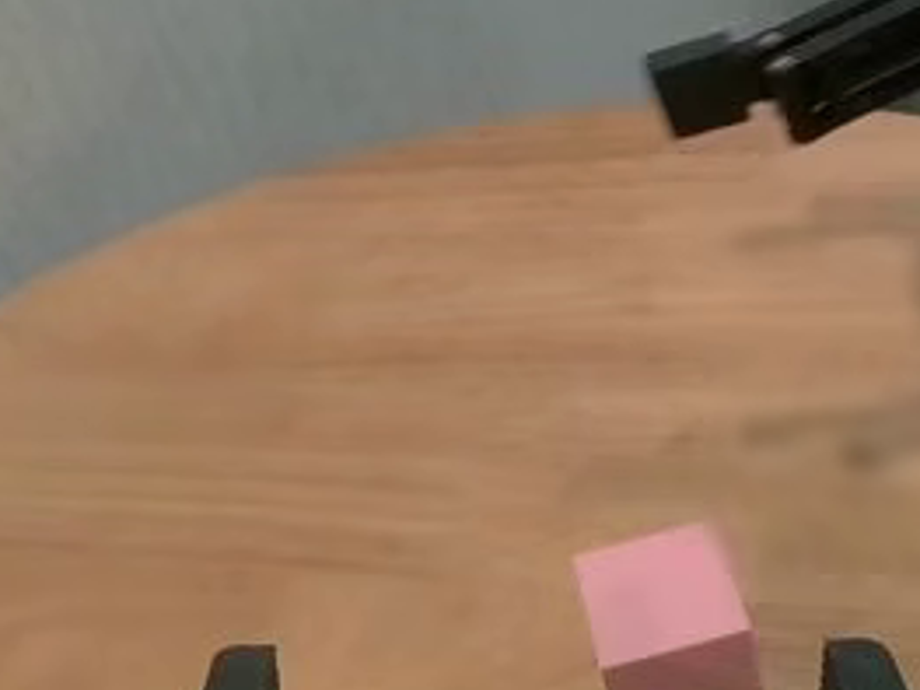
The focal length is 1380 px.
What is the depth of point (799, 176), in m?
0.470
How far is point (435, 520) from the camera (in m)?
0.389
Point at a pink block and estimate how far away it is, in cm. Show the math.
Location: (669, 625)
Endpoints: (596, 658), (748, 616)
Apparent size = √((748 − 596)² + (658 − 616)²) = 158 px
Physical size ≈ 3.0 cm
Distance from the camera = focal length × physical size ÷ apparent size = 1380 × 3.0 ÷ 158 = 26.2 cm
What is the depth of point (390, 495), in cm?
40.1
